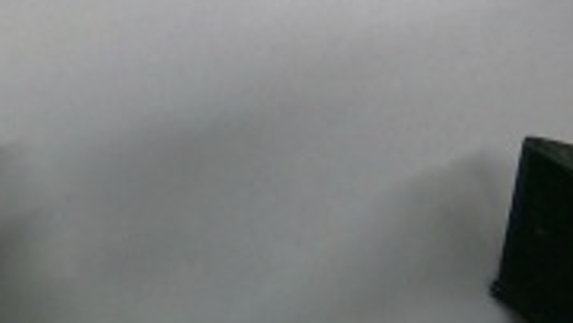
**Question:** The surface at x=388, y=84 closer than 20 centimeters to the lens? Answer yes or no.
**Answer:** yes

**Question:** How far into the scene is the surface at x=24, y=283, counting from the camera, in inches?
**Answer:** 4.0 inches

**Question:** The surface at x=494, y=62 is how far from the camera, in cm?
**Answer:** 12.9 centimeters

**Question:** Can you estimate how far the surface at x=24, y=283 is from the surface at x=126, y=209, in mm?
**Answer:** 19 millimeters

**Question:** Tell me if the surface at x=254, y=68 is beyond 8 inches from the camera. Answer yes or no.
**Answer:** no

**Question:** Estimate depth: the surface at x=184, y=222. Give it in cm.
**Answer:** 10.9 centimeters

